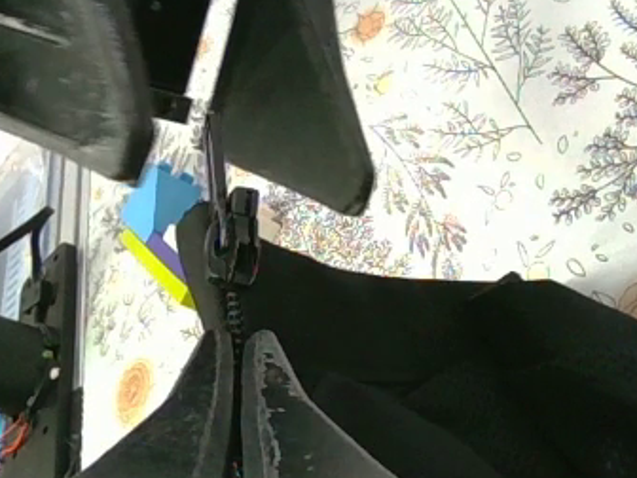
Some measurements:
Q: Is it the surface at x=146, y=12 or the zipper slider seen at x=224, y=239 that's closer to the camera?
A: the zipper slider seen at x=224, y=239
Q: Check which of the surface at x=634, y=274 and the surface at x=291, y=0 is farther from the camera.
A: the surface at x=634, y=274
Q: Okay, the surface at x=291, y=245 versus the surface at x=596, y=353: which one's closer to the camera?
A: the surface at x=596, y=353
Q: Please estimate how far the surface at x=596, y=353 lies from the zipper slider seen at x=224, y=239. (Unit: cm)
A: around 12.7 cm
Q: Find the distance between the surface at x=510, y=463 and the camera. (Unit: cm)
A: around 24.6 cm
